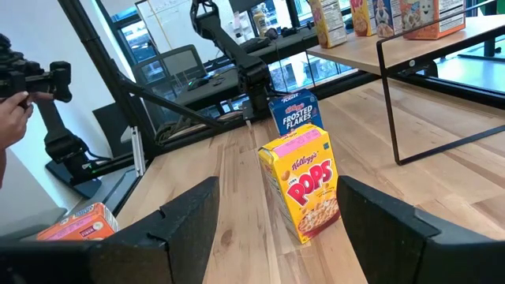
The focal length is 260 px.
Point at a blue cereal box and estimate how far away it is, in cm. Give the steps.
Location: (293, 109)
Opposite edges: (274, 118), (318, 107)
Size in pixels = sqrt((318 - 274)**2 + (118 - 107)**2) = 45 px
Real size ~ 7.4 cm
Distance from the camera = focal length * real size / size in pixels = 260 * 7.4 / 45 = 42.8 cm
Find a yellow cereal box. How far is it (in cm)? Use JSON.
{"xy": [297, 160], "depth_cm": 27.1}
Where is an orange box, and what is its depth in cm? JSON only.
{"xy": [91, 224], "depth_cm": 27.8}
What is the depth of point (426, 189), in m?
0.32
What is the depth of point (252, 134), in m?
0.68
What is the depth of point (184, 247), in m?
0.07
